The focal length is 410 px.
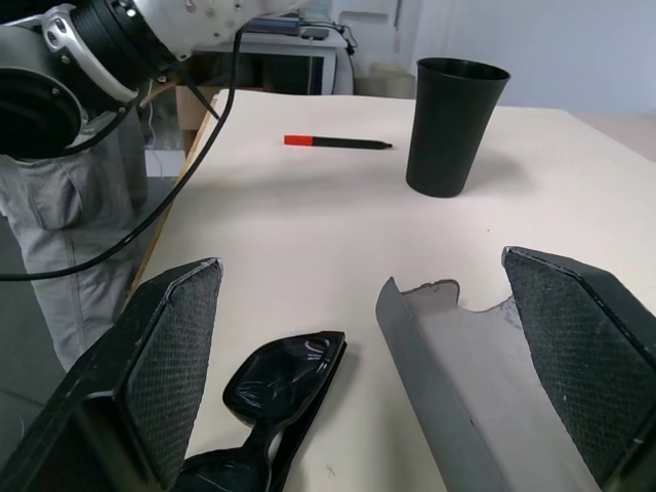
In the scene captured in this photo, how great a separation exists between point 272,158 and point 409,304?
25.7cm

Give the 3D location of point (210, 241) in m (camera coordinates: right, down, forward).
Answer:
(-0.088, -0.003, 0.315)

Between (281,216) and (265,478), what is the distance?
0.739 ft

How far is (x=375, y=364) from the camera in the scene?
23.3 centimetres

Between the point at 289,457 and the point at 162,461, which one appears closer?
the point at 162,461

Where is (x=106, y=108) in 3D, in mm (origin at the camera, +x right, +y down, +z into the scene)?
(-147, -93, 272)

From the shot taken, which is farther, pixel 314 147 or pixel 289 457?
pixel 314 147

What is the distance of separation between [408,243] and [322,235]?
71 millimetres

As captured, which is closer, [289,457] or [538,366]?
[538,366]

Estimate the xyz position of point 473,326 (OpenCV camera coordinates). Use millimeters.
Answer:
(97, 52, 262)

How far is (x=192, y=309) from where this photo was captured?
8.0 centimetres

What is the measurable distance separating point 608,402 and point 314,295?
0.22 m

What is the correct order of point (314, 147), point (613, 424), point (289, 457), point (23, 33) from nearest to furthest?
point (613, 424) → point (289, 457) → point (23, 33) → point (314, 147)

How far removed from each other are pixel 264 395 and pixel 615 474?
15.3cm

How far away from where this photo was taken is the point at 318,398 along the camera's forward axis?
198 millimetres

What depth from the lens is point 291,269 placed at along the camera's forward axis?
296 mm

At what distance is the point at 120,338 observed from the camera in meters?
0.06

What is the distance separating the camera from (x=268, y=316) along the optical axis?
25.7cm

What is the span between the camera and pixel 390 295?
238mm

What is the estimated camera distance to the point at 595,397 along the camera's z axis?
68mm

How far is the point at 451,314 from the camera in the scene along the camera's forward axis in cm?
26.8

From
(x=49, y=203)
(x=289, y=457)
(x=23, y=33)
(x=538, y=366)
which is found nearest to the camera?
(x=538, y=366)

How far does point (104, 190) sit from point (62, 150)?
24.20 inches
